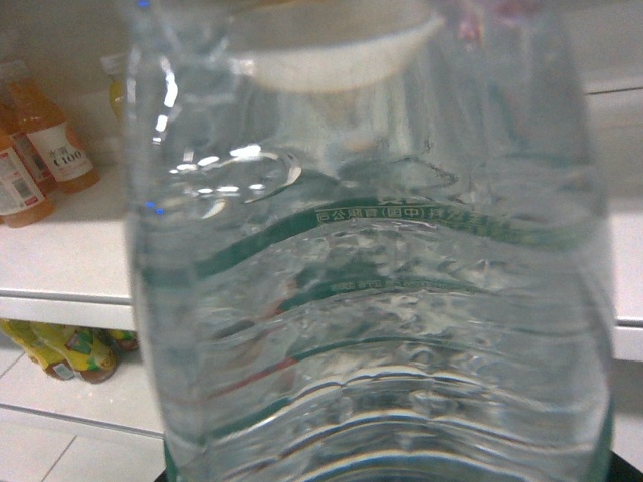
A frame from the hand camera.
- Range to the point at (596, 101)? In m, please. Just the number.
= 0.485
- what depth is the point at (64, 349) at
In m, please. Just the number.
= 0.644
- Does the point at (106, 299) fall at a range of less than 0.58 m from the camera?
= yep
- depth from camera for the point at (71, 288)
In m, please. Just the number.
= 0.404
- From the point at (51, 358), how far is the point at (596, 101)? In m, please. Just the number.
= 0.914
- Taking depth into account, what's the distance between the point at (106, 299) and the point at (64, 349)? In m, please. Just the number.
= 0.362
